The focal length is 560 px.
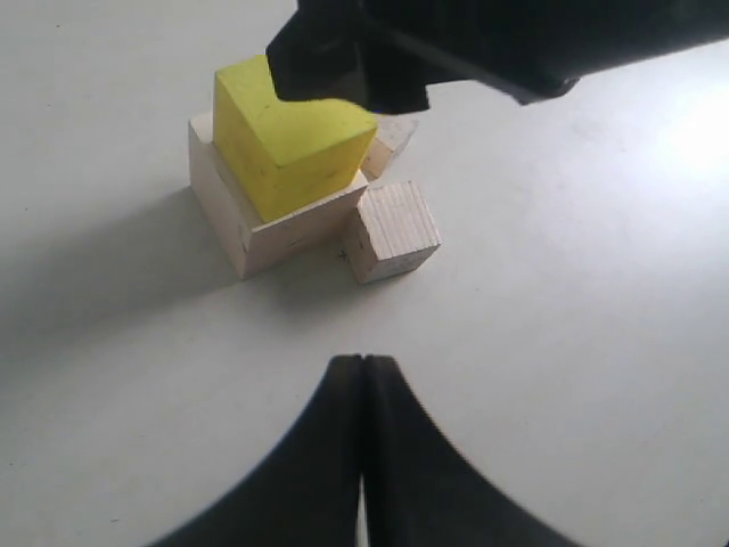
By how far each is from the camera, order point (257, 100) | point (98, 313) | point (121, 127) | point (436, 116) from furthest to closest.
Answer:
point (436, 116) > point (121, 127) > point (98, 313) > point (257, 100)

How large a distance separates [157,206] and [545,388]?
0.30m

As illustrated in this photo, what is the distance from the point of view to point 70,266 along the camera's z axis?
0.35m

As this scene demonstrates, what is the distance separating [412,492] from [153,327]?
31.3 centimetres

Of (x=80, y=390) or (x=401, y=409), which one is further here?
(x=80, y=390)

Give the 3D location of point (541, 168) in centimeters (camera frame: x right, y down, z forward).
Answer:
(15.4, -6.9, 48.5)

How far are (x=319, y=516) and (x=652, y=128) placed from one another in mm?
572

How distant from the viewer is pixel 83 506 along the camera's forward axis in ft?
1.00

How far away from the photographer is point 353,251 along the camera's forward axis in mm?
387

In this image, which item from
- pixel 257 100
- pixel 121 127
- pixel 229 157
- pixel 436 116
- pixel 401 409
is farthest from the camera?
pixel 436 116

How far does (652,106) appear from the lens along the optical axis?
0.55m

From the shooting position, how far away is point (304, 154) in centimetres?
26.6

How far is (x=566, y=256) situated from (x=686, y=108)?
240 millimetres

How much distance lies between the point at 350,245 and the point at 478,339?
4.56 inches

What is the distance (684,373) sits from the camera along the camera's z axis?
441 mm

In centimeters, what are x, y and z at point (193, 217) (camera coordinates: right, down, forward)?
(-11.6, -2.1, 38.5)

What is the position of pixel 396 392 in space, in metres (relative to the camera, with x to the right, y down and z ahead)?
(0.006, 0.025, 0.098)

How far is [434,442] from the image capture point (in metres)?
0.08

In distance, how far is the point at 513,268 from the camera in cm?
43.7

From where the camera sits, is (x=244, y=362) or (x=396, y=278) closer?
(x=244, y=362)

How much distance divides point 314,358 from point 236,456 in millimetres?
75

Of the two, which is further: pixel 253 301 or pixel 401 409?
pixel 253 301

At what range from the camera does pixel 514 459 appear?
378mm
